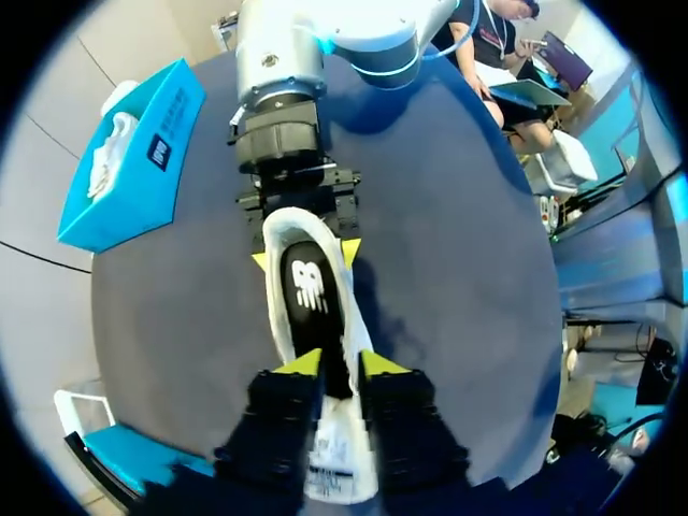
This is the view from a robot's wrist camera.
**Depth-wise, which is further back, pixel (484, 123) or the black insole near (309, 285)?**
pixel (484, 123)

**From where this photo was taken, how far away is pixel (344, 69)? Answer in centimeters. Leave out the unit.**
36.6

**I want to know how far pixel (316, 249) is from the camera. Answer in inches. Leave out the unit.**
9.4

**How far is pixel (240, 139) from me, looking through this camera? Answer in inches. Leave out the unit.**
5.6

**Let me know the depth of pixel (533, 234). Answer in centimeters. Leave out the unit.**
28.3

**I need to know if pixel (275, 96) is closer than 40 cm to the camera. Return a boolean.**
true

